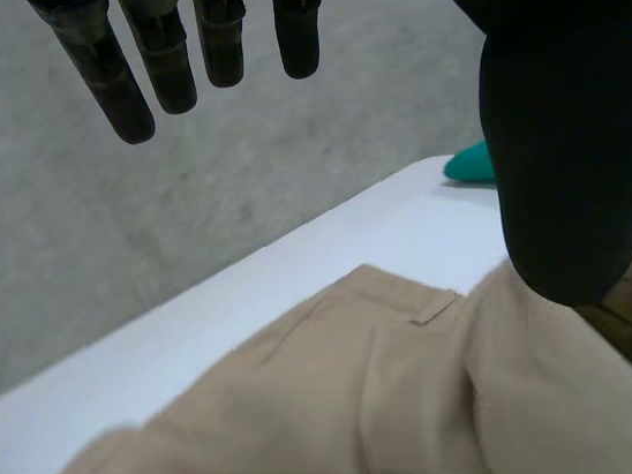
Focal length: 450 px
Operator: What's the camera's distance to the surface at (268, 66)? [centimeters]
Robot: 78.1 cm, roughly.
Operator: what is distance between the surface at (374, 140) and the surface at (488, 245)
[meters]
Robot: It's about 0.478 m.
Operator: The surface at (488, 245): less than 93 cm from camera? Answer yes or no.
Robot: Yes.
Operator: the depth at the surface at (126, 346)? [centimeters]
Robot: Roughly 59.6 cm from the viewpoint.
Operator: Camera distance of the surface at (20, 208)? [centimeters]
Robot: Approximately 59.2 cm.
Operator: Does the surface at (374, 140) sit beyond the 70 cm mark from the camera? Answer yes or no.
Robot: Yes.
